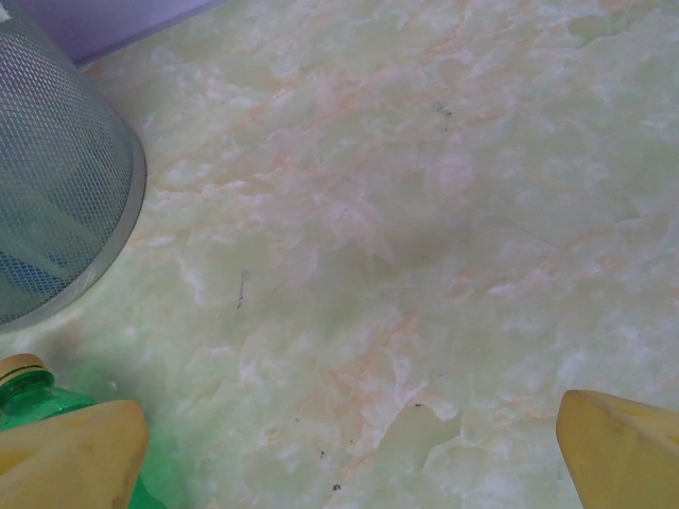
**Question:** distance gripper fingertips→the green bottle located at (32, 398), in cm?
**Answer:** 23.2 centimetres

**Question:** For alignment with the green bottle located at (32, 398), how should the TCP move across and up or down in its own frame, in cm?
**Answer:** 17.9 centimetres to the left and 10.0 centimetres down

